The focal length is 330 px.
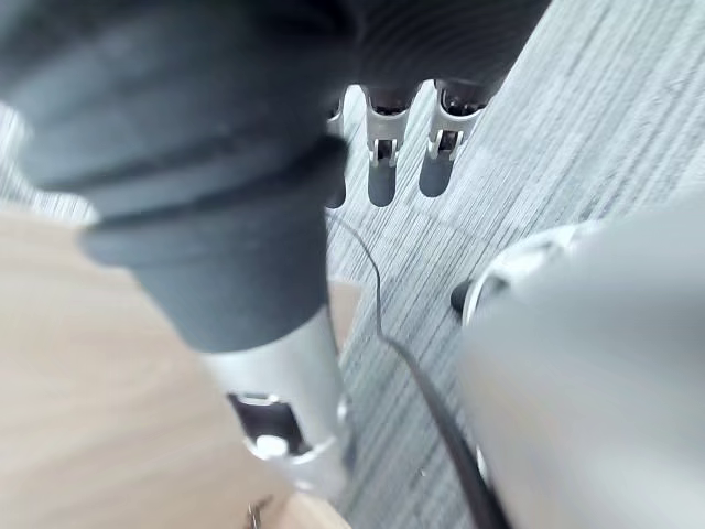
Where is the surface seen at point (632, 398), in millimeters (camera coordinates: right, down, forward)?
(95, 40, 108)

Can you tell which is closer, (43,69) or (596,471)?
(43,69)

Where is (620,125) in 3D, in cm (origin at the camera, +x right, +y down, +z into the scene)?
(44.0, -24.0, 52.3)

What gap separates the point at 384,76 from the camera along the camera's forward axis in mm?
64

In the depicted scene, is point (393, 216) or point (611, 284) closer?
point (611, 284)

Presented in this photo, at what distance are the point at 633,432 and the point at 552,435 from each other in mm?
24

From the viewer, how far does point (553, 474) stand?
0.370ft

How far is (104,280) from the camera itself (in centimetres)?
28.8

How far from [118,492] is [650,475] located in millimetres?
459

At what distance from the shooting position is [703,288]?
111 millimetres

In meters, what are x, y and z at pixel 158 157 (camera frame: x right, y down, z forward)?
(-0.022, -0.014, 0.040)

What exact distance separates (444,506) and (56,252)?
0.659 m

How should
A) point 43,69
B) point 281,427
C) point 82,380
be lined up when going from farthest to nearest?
point 82,380 > point 281,427 > point 43,69

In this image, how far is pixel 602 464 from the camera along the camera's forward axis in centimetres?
10.5

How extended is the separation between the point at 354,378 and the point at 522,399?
0.596m

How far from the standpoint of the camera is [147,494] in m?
0.392

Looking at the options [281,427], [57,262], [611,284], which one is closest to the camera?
[281,427]

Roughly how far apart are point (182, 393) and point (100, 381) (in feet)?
0.323

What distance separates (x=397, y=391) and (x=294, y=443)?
0.605 metres

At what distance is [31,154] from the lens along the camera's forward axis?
0.141ft

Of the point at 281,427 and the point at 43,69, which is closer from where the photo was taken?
the point at 43,69

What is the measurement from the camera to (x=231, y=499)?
1.747 feet

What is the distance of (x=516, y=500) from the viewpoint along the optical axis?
11.9cm
